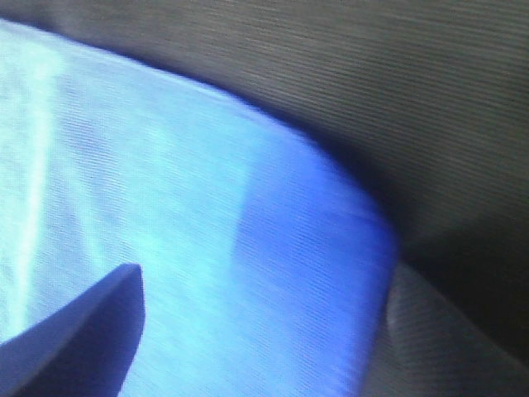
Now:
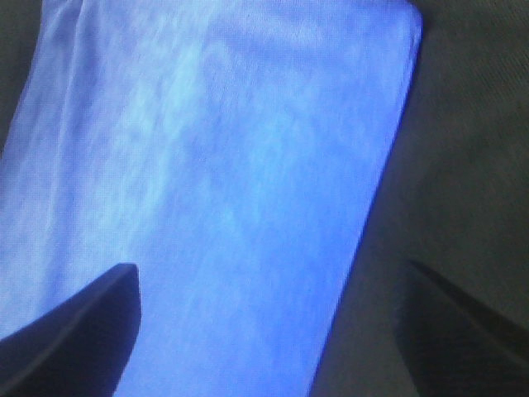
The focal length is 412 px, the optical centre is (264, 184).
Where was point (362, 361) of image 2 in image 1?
out of view
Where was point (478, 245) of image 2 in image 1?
out of view
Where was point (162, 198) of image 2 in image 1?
[62, 131]
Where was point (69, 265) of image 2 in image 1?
out of view
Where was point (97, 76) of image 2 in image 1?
out of view
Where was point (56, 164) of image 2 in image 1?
out of view
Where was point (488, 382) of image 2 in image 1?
on the gripper
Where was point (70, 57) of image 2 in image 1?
out of view
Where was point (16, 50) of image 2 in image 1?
out of view
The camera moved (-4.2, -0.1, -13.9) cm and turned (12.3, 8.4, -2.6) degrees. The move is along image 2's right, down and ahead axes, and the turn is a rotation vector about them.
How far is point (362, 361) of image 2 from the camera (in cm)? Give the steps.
Same point in image 1: out of view, so can't triangulate
Estimated depth ≈ 25.7 cm
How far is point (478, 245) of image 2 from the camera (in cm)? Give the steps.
Same point in image 1: out of view, so can't triangulate
Estimated depth ≈ 23.7 cm
